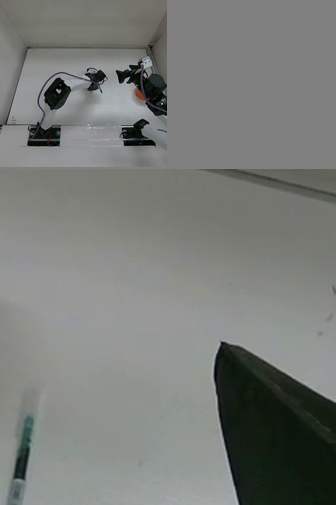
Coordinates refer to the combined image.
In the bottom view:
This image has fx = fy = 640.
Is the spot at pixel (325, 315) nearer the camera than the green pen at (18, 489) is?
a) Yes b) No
b) No

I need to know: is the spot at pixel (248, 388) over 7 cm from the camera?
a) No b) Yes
b) Yes

